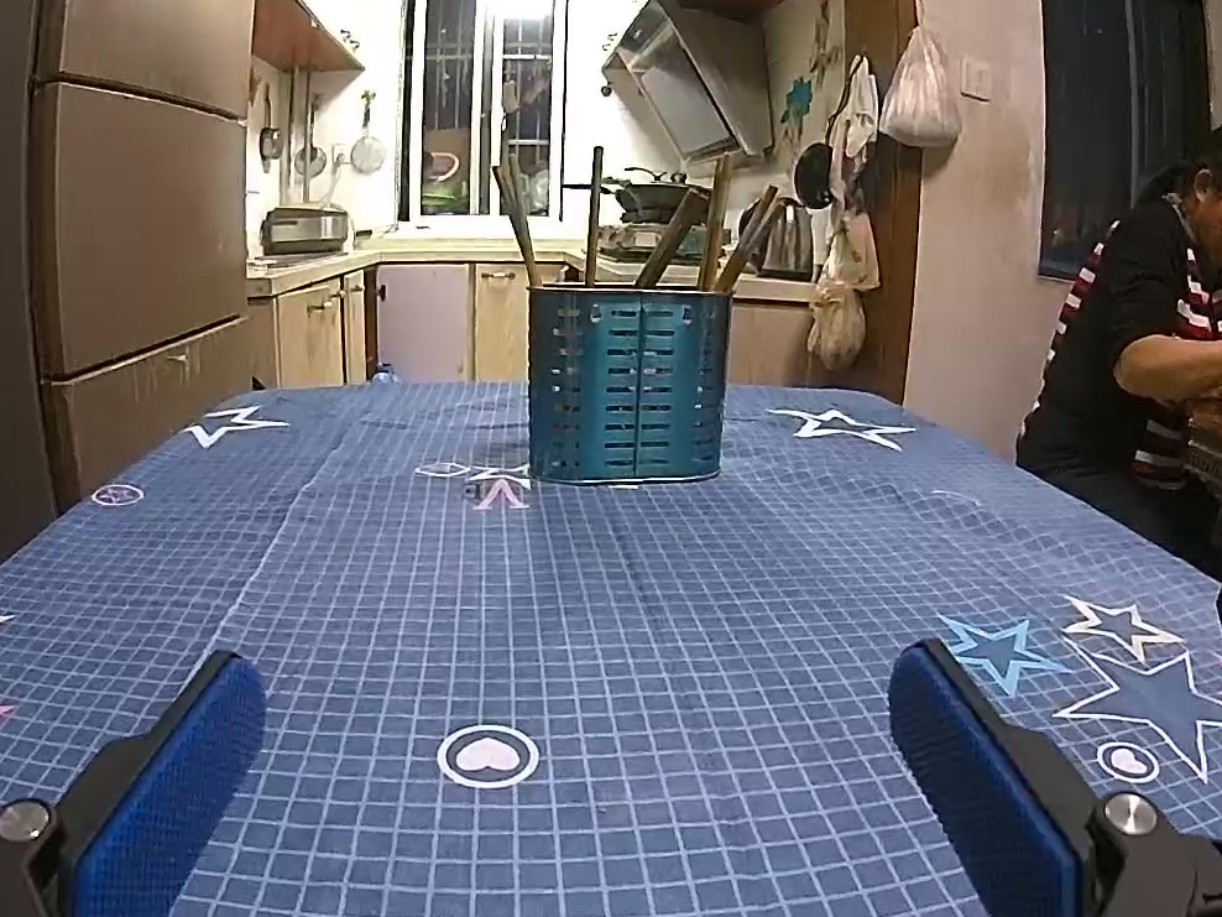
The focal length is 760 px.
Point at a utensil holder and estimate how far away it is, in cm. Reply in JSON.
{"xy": [627, 386], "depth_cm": 53.4}
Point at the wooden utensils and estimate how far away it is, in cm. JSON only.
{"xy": [674, 238], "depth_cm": 49.3}
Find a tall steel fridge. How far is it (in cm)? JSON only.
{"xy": [105, 40], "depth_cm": 68.4}
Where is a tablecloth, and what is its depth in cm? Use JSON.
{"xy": [575, 621], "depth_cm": 35.4}
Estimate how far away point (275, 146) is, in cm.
297.0
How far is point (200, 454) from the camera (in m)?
0.596
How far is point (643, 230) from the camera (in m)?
2.220
